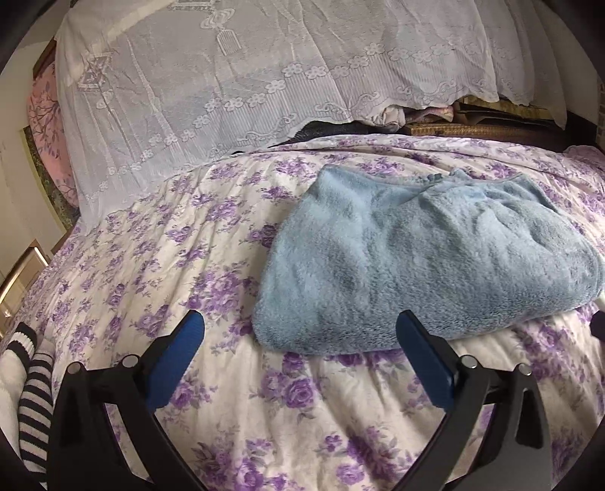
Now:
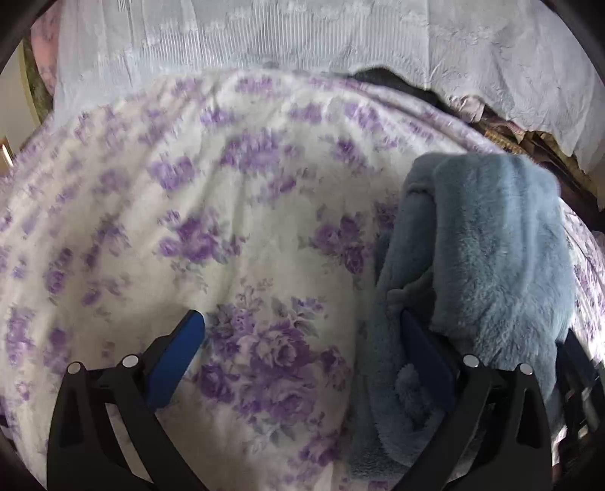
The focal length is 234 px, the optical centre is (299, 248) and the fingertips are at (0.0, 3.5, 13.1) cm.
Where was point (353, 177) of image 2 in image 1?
[275, 206]
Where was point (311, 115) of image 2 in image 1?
[254, 179]
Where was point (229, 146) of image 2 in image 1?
[209, 212]
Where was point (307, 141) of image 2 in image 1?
[249, 196]
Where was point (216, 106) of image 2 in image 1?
[200, 192]
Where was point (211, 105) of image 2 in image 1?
[197, 192]
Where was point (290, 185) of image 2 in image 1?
[237, 220]
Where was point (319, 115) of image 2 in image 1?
[259, 178]
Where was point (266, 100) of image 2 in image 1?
[229, 180]
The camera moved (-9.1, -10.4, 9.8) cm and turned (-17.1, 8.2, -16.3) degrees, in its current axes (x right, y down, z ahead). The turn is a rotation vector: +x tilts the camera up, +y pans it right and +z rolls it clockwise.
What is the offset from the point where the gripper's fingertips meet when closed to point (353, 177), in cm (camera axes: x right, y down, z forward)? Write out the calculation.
Same point in image 1: (275, 206)
Lens distortion: small
Without the rotation = (275, 206) rotated by (17.1, -8.2, 16.3) degrees = (261, 115)
Shift in x = 261 - 353 = -92 px
Pixels from centre = 261 - 299 = -38 px
Depth = (focal length * move right - pixels from centre * move ahead) / shift = (234 * (-9.1) - (-38) * 9.8) / (-92) = (-2129.4 - (-372.4)) / (-92) = -1757 / (-92) = 19.1 cm
Right of the camera: about 4.6 cm
Down from the camera: about -6.1 cm
Offset = (right, down, depth) - fingertips = (4.6, -6.1, 19.1) - (0.0, 3.5, 13.1) = (4.6, -9.6, 6.0) cm
Would closing now pinch that exact spot? no
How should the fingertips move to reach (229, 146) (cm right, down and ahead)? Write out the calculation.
Same point in image 1: (209, 212)
Lens distortion: too large to triangulate
Estimated depth: about 19.5 cm
Right of the camera: about -6.5 cm
Down from the camera: about -9.5 cm
Offset = (right, down, depth) - fingertips = (-6.5, -9.5, 19.5) - (0.0, 3.5, 13.1) = (-6.5, -13.0, 6.4) cm
Would closing now pinch that exact spot? no
